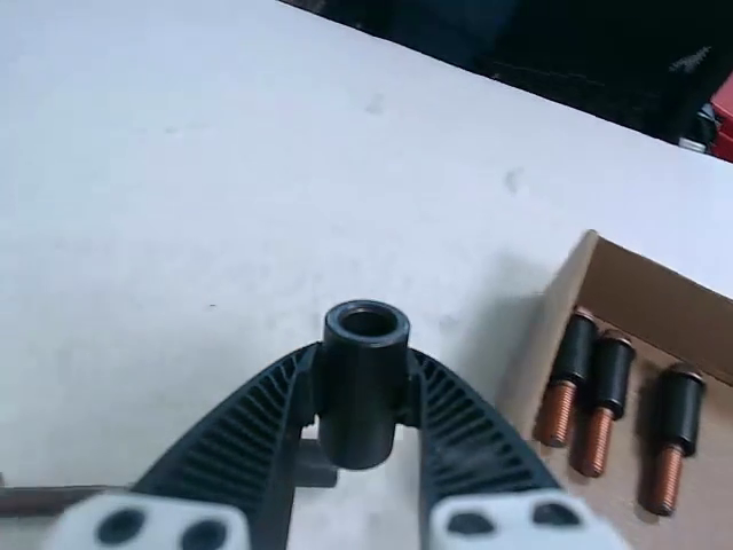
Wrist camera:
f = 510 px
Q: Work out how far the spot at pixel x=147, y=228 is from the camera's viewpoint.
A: approximately 271 millimetres
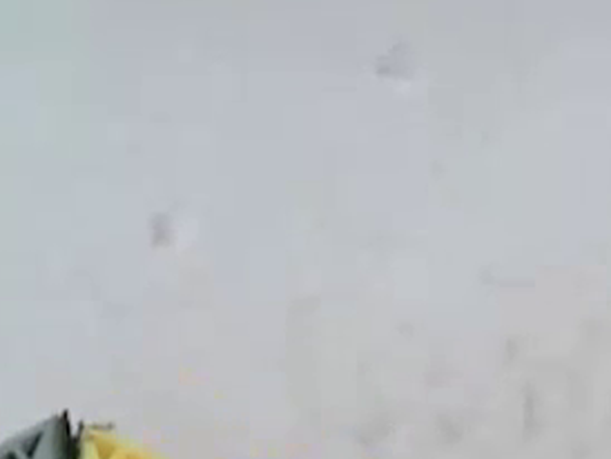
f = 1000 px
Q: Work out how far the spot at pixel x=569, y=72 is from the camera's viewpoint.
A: approximately 448 millimetres
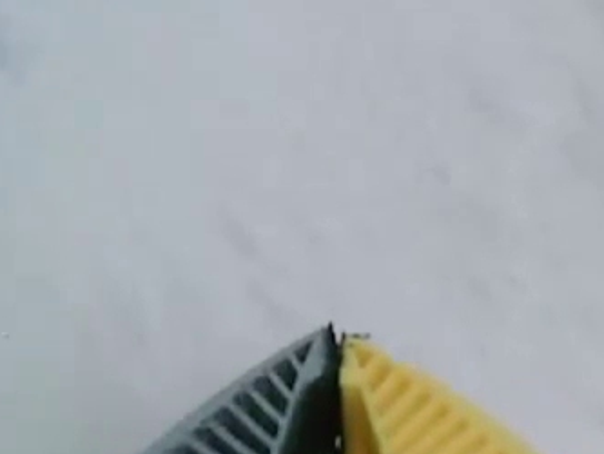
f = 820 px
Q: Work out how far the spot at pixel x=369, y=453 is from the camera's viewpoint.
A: approximately 113 millimetres
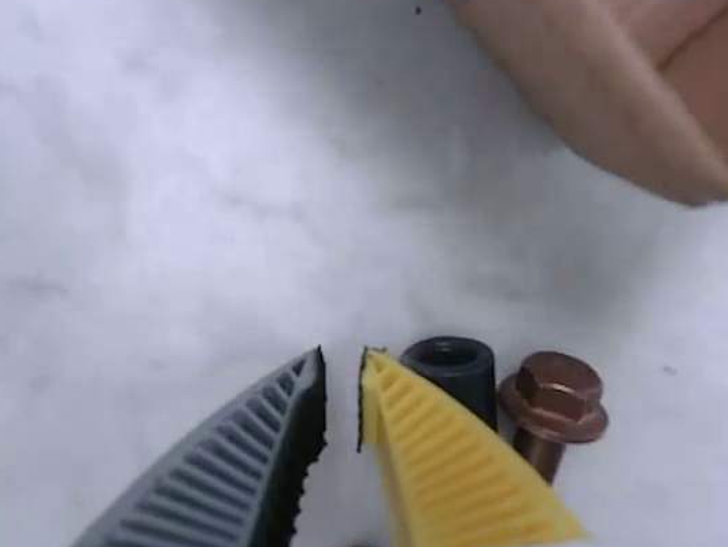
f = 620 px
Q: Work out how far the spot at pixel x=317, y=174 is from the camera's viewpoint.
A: approximately 116 millimetres
